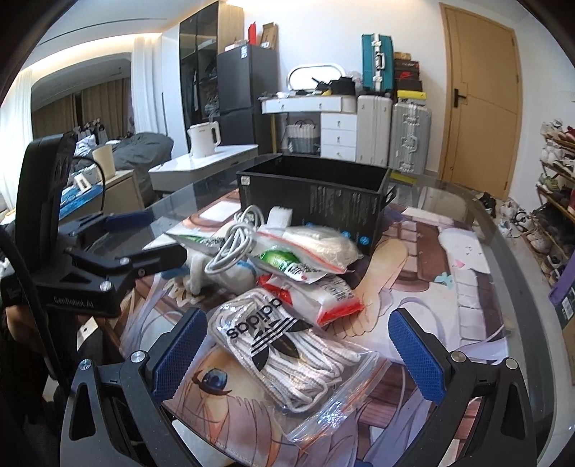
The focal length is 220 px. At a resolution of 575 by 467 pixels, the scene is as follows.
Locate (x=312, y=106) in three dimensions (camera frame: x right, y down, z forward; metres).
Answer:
(0.133, -1.324, 1.748)

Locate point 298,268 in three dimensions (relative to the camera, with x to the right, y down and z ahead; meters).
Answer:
(0.000, 0.014, 0.157)

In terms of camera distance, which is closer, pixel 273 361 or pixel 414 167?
pixel 273 361

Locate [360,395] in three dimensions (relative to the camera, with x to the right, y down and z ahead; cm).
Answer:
(3.6, 8.6, 10.5)

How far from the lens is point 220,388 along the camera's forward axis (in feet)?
0.397

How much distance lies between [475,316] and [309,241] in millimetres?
179

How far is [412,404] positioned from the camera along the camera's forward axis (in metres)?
0.105

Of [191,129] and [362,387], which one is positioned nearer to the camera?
[362,387]

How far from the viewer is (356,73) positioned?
5.262ft

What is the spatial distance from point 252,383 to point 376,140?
1995 millimetres

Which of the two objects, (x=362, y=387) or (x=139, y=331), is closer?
(x=362, y=387)

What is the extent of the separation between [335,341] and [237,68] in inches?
103.92

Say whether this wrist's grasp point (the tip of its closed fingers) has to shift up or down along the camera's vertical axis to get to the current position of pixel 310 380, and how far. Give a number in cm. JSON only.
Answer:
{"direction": "down", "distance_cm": 3.8}

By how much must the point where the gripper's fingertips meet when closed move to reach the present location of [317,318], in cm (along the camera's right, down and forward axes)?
(1.2, 0.8, 0.8)

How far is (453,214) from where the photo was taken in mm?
334

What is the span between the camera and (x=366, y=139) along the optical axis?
171.5 centimetres

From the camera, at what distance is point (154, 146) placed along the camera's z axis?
147.3 cm

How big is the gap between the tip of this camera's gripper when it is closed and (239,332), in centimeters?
4.3

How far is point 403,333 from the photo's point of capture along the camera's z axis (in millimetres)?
88

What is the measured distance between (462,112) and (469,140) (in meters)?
0.317

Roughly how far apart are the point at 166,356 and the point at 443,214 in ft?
1.387

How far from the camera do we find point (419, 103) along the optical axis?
138.8 centimetres

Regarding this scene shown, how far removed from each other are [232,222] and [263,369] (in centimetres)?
23.1

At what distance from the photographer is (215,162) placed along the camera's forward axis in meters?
1.088

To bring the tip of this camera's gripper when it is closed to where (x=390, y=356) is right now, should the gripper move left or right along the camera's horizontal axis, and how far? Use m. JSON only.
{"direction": "right", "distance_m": 0.067}

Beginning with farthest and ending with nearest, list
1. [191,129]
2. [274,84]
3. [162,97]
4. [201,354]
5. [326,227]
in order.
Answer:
[162,97] > [274,84] > [191,129] > [326,227] > [201,354]

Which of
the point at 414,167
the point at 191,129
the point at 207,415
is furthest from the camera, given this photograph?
the point at 414,167
